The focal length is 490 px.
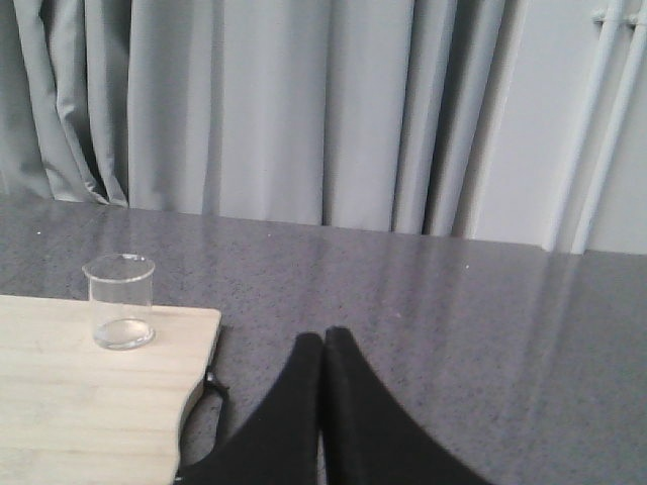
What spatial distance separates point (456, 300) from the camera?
1.856 ft

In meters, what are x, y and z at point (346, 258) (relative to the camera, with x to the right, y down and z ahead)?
(0.025, 0.035, 0.655)

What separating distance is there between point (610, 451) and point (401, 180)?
47.5cm

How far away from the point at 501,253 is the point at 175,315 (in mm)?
494

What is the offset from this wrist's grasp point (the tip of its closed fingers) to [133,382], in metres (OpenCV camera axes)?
(-0.134, 0.072, 0.228)

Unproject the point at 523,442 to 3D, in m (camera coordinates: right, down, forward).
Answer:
(0.140, 0.150, 0.357)

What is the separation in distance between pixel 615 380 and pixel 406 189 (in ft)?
1.298

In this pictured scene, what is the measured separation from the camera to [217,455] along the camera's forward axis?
0.223 feet

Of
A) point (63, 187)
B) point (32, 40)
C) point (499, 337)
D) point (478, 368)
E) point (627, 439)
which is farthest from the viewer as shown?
point (63, 187)

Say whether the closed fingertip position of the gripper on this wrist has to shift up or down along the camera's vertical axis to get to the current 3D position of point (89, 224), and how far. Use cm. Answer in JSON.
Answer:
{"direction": "up", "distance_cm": 4.1}

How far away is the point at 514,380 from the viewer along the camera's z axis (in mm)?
428

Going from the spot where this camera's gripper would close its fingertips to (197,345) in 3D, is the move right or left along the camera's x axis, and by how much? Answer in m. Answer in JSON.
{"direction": "left", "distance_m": 0.104}

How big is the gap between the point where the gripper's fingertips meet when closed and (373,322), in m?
0.388

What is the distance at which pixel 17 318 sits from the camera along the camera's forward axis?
0.406 metres

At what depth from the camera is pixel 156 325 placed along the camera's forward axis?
1.371ft

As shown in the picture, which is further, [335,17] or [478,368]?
[335,17]

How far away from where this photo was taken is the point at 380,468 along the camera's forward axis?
64mm

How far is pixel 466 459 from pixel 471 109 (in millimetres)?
522

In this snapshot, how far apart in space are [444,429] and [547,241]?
1.656ft

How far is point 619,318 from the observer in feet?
1.848

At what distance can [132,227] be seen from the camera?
26.60 inches

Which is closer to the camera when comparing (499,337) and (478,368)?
(478,368)

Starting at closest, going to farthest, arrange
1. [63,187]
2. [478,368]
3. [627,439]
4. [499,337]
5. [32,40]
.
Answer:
[627,439] → [478,368] → [499,337] → [32,40] → [63,187]

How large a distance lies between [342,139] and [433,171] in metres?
0.151

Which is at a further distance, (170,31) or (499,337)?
(170,31)

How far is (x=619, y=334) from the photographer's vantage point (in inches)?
20.66

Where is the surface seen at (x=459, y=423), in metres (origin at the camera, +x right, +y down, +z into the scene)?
(0.098, 0.142, 0.369)
